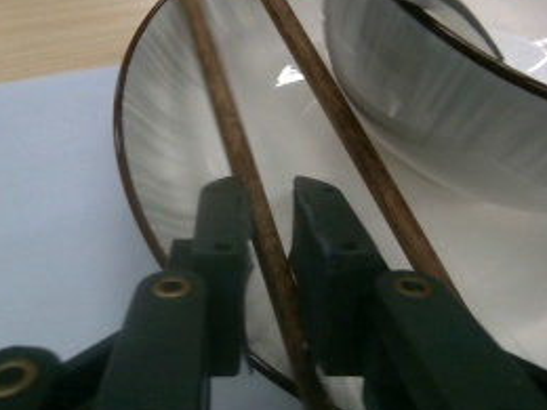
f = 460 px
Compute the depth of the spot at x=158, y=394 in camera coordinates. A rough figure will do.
0.05 metres
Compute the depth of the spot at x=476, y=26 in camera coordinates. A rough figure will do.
0.09 metres
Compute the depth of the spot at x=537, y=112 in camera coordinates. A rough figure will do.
0.09 metres
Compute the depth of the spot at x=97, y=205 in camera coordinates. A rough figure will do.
0.14 metres
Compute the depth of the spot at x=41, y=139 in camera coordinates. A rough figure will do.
0.15 metres
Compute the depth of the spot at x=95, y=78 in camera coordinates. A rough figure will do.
0.16 metres
